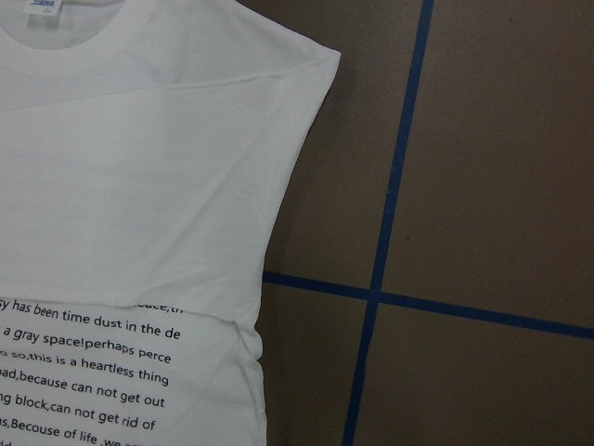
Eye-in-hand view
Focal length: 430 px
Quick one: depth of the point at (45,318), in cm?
About 39.0 cm.
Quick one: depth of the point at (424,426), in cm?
About 38.7 cm.
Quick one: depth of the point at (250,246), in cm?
About 38.1 cm.
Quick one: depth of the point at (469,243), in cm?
About 38.6 cm.
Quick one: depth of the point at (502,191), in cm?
About 38.5 cm.
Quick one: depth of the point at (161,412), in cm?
About 38.9 cm.
